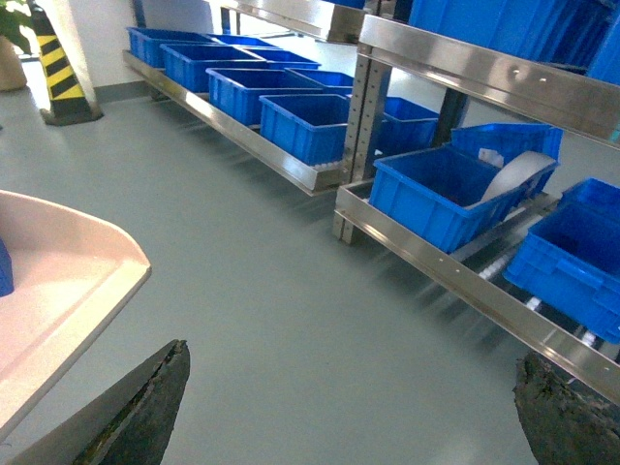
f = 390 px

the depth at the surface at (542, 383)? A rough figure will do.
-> 0.1 m
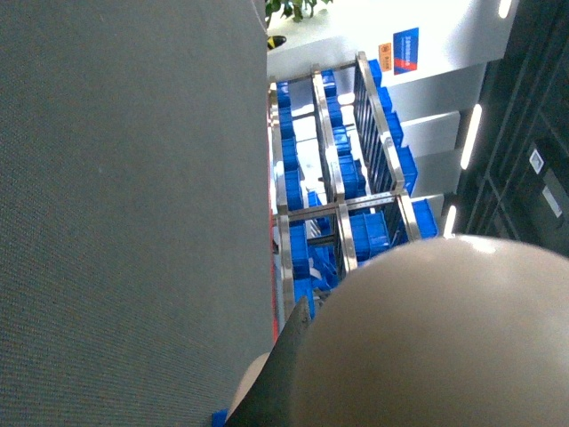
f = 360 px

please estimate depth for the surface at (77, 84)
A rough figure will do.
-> 0.3 m
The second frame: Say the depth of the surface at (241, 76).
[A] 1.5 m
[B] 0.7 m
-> B
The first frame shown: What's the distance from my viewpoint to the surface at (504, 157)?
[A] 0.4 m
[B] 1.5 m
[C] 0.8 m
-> B
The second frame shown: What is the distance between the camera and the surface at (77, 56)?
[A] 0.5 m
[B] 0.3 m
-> B
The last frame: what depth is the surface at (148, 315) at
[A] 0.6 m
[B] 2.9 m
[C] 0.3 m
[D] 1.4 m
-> C
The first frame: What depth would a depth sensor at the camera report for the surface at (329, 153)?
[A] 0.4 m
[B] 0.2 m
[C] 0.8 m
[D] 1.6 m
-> D
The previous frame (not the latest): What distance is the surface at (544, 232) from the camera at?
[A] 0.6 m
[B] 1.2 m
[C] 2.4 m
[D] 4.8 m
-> B
